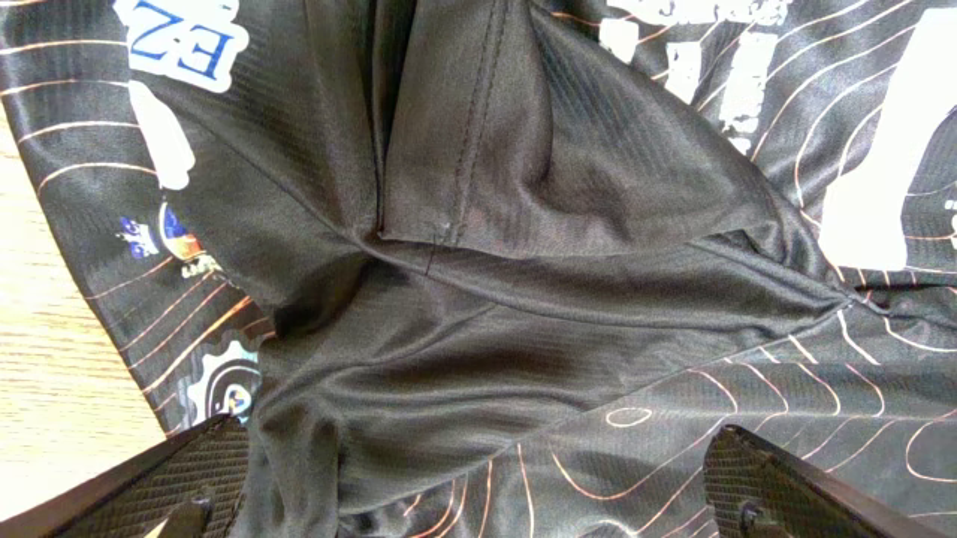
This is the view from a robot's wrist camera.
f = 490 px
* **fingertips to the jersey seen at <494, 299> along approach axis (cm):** 6
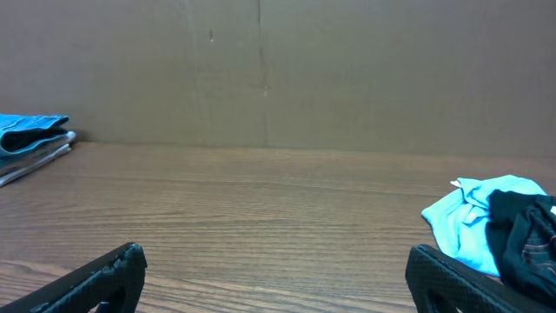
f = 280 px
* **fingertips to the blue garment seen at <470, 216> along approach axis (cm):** 25
